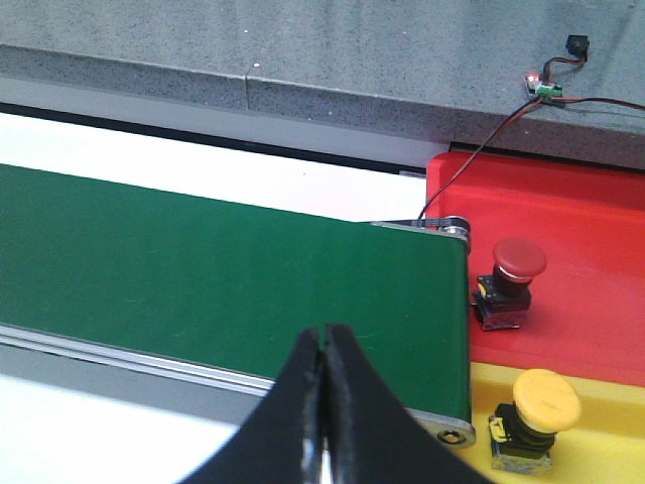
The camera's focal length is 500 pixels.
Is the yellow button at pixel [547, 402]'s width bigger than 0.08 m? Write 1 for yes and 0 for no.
0
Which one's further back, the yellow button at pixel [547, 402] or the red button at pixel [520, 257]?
red button
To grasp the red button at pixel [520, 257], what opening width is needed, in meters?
0.037
